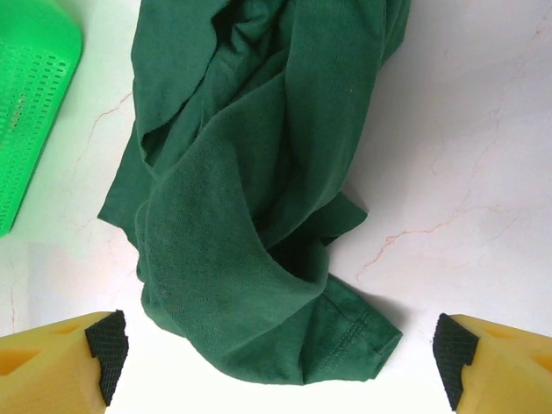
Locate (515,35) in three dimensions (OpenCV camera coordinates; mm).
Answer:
(112, -80, 160)

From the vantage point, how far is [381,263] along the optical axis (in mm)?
189

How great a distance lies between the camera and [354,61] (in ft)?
0.472

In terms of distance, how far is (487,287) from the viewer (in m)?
0.161

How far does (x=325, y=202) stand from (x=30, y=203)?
0.437 meters

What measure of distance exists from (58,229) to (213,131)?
0.352 m

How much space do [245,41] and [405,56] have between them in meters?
0.088

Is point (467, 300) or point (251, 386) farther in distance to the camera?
point (251, 386)

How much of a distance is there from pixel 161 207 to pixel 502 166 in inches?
6.01

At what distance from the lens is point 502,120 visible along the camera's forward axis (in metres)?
0.161

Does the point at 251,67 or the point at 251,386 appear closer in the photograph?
the point at 251,67

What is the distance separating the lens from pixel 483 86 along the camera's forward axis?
166 millimetres

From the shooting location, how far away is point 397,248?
18.5 cm

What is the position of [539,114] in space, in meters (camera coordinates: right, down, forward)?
(0.118, -0.042, 0.154)

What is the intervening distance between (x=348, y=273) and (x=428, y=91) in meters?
0.108

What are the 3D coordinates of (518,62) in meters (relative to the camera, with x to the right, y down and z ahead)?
(0.113, -0.067, 0.159)

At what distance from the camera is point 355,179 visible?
0.654ft

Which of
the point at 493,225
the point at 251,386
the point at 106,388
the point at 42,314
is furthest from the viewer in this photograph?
the point at 42,314

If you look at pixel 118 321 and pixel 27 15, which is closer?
pixel 118 321

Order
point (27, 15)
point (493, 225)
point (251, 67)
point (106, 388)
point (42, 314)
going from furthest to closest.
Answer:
point (42, 314) > point (27, 15) > point (251, 67) > point (493, 225) > point (106, 388)

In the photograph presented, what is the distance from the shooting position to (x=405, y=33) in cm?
18.8

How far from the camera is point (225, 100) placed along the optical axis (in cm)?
18.6

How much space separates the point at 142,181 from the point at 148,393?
180 mm
